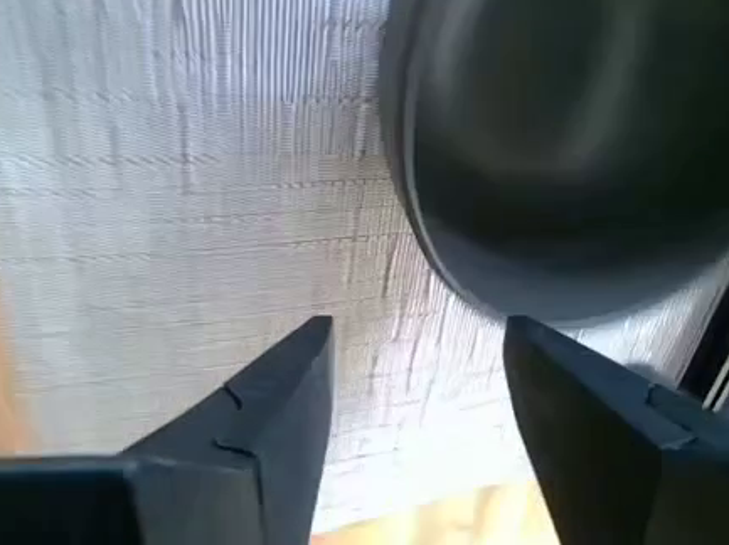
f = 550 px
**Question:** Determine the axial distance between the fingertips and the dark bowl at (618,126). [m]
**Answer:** About 0.092 metres.

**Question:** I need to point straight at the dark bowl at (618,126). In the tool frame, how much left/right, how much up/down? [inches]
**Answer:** Move 2.8 inches right and 1.1 inches up.

